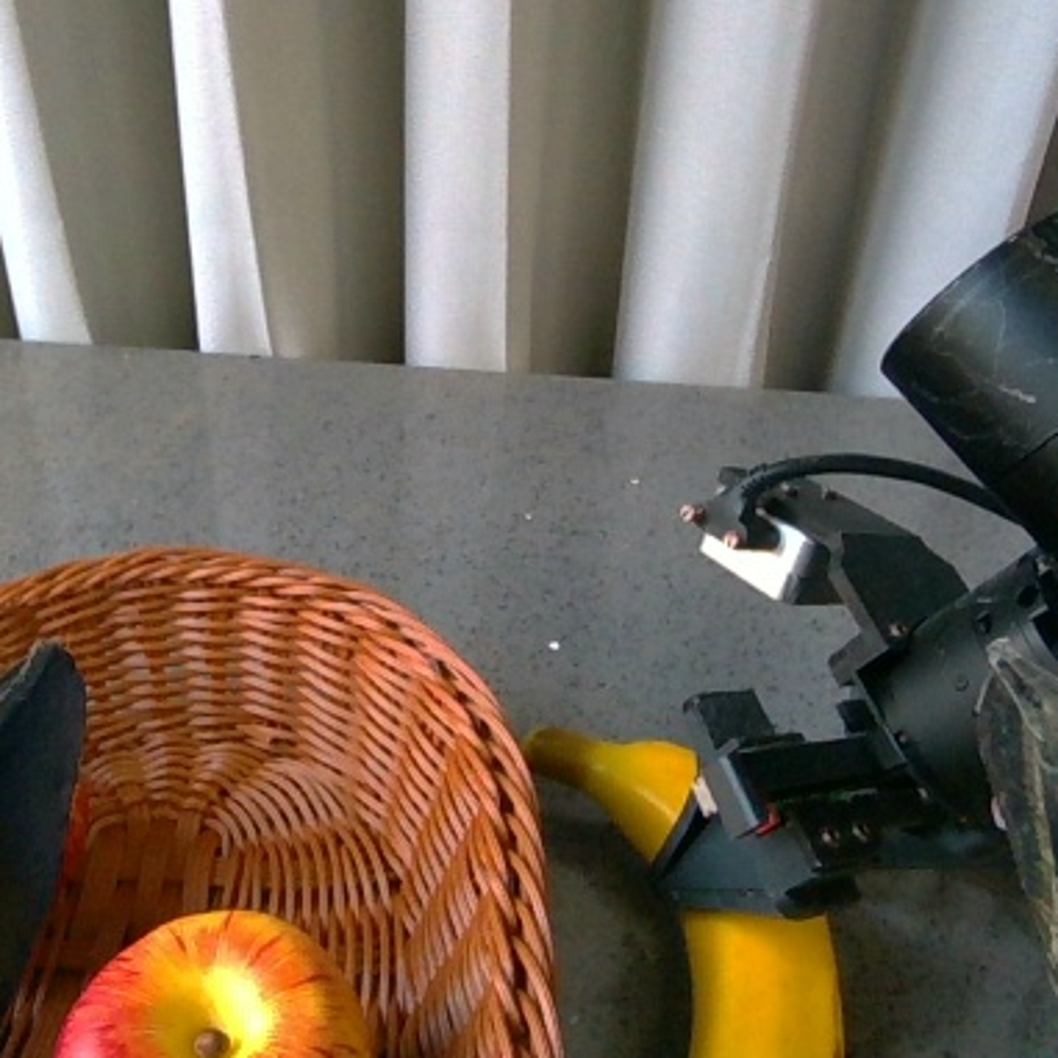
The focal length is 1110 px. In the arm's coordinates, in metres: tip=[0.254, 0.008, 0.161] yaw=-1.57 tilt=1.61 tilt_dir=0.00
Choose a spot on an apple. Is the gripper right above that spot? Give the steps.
Apple: pixel (220, 1006)
Where the gripper would land: below the image
Error right in the image ≈ -0.049 m
Error up in the image ≈ 0.080 m
Image right, in the arm's axes = (cos(yaw), sin(yaw)) = (cos(-1.57), sin(-1.57)) = (0.001, -1.000)
Image up, in the arm's axes = (-sin(yaw), cos(yaw)) = (1.000, 0.001)
Move = error right × image right + error up × image up = -0.049 × (0.001, -1.000) + 0.080 × (1.000, 0.001) = (0.080, 0.049) m
Goal = tip + move = (0.254, 0.008) + (0.080, 0.049) = (0.334, 0.057) m
Distance to move = √(0.080² + 0.049²) = 0.094 m
Lined up (within 0.02 m)? 0.094 ≥ 0.02, so no
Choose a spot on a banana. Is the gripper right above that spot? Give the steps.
Banana: pixel (765, 1045)
Where the gripper would land: below the image
Error right in the image ≈ 0.086 m
Error up in the image ≈ 0.099 m
Image right, in the arm's axes = (cos(yaw), sin(yaw)) = (cos(-1.57), sin(-1.57)) = (0.001, -1.000)
Image up, in the arm's axes = (-sin(yaw), cos(yaw)) = (1.000, 0.001)
Move = error right × image right + error up × image up = 0.086 × (0.001, -1.000) + 0.099 × (1.000, 0.001) = (0.099, -0.086) m
Goal = tip + move = (0.254, 0.008) + (0.099, -0.086) = (0.353, -0.078) m
Distance to move = √(0.099² + (-0.086)²) = 0.131 m
Lined up (within 0.02 m)? 0.131 ≥ 0.02, so no
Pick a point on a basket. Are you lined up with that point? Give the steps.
Basket: pixel (295, 756)
Where the gripper would land: below the image
Error right in the image ≈ -0.046 m
Error up in the image ≈ 0.216 m
Image right, in the arm's axes = (cos(yaw), sin(yaw)) = (cos(-1.57), sin(-1.57)) = (0.001, -1.000)
Image up, in the arm's axes = (-sin(yaw), cos(yaw)) = (1.000, 0.001)
Move = error right × image right + error up × image up = -0.046 × (0.001, -1.000) + 0.216 × (1.000, 0.001) = (0.216, 0.046) m
Goal = tip + move = (0.254, 0.008) + (0.216, 0.046) = (0.470, 0.054) m
Distance to move = √(0.216² + 0.046²) = 0.221 m
Lined up (within 0.02 m)? 0.221 ≥ 0.02, so no
